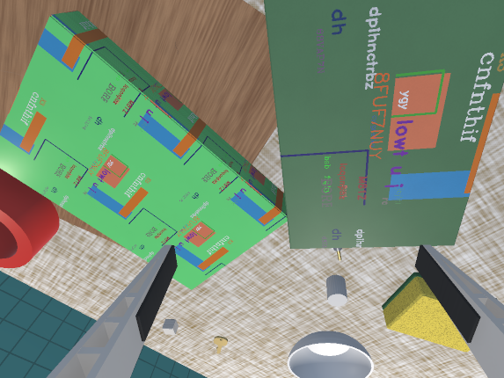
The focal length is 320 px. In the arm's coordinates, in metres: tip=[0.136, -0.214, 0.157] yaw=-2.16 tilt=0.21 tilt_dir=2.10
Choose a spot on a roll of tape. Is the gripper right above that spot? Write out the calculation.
Roll of tape: pixel (18, 215)
Going straight down, the gripper lands at: (299, 141)
Gap right in the picture ≈ -0.281 m
Gap up in the picture ≈ -0.111 m
Picture right, in the arm's axes = (cos(yaw), sin(yaw)) = (cos(-2.16), sin(-2.16)) = (-0.556, -0.831)
Picture up, in the arm's axes = (-sin(yaw), cos(yaw)) = (0.831, -0.556)
Move = gap right × picture right + gap up × picture up = -0.281 × (-0.556, -0.831) + (-0.111) × (0.831, -0.556) = (0.064, 0.295) m
Target = tip + move = (0.136, -0.214) + (0.064, 0.295) = (0.200, 0.081) m
Length of the move = √(0.064² + 0.295²) = 0.302 m
Lined up (within 0.02 m)? 0.302 ≥ 0.02, so no
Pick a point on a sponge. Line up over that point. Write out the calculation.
Sponge: pixel (421, 315)
Going straight down, the gripper lands at: (299, 141)
Gap right in the picture ≈ 0.150 m
Gap up in the picture ≈ -0.230 m
Picture right, in the arm's axes = (cos(yaw), sin(yaw)) = (cos(-2.16), sin(-2.16)) = (-0.556, -0.831)
Picture up, in the arm's axes = (-sin(yaw), cos(yaw)) = (0.831, -0.556)
Move = gap right × picture right + gap up × picture up = 0.150 × (-0.556, -0.831) + (-0.230) × (0.831, -0.556) = (-0.275, 0.003) m
Target = tip + move = (0.136, -0.214) + (-0.275, 0.003) = (-0.139, -0.211) m
Length of the move = √((-0.275)² + 0.003²) = 0.275 m
Lined up already (within 0.02 m)? 0.275 ≥ 0.02, so no
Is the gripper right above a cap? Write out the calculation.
Cap: pixel (336, 290)
Going straight down, the gripper lands at: (299, 141)
Gap right in the picture ≈ 0.053 m
Gap up in the picture ≈ -0.210 m
Picture right, in the arm's axes = (cos(yaw), sin(yaw)) = (cos(-2.16), sin(-2.16)) = (-0.556, -0.831)
Picture up, in the arm's axes = (-sin(yaw), cos(yaw)) = (0.831, -0.556)
Move = gap right × picture right + gap up × picture up = 0.053 × (-0.556, -0.831) + (-0.210) × (0.831, -0.556) = (-0.204, 0.073) m
Target = tip + move = (0.136, -0.214) + (-0.204, 0.073) = (-0.068, -0.141) m
Length of the move = √((-0.204)² + 0.073²) = 0.217 m
Lined up (within 0.02 m)? 0.217 ≥ 0.02, so no
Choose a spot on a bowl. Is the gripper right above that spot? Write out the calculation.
Bowl: pixel (330, 359)
Going straight down, the gripper lands at: (299, 141)
Gap right in the picture ≈ 0.067 m
Gap up in the picture ≈ -0.393 m
Picture right, in the arm's axes = (cos(yaw), sin(yaw)) = (cos(-2.16), sin(-2.16)) = (-0.556, -0.831)
Picture up, in the arm's axes = (-sin(yaw), cos(yaw)) = (0.831, -0.556)
Move = gap right × picture right + gap up × picture up = 0.067 × (-0.556, -0.831) + (-0.393) × (0.831, -0.556) = (-0.364, 0.163) m
Target = tip + move = (0.136, -0.214) + (-0.364, 0.163) = (-0.228, -0.051) m
Length of the move = √((-0.364)² + 0.163²) = 0.399 m
Lined up (within 0.02 m)? 0.399 ≥ 0.02, so no
